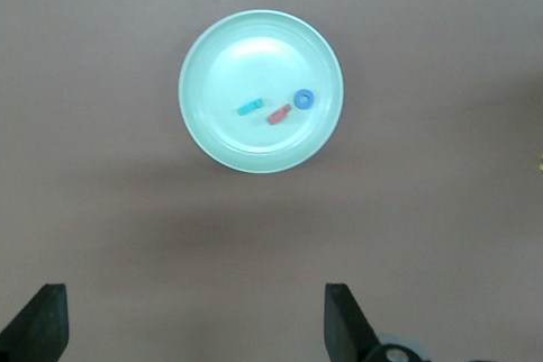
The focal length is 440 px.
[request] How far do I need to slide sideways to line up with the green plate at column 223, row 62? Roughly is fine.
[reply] 7 mm to the right
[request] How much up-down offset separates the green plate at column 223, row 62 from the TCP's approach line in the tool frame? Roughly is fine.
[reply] 111 mm up
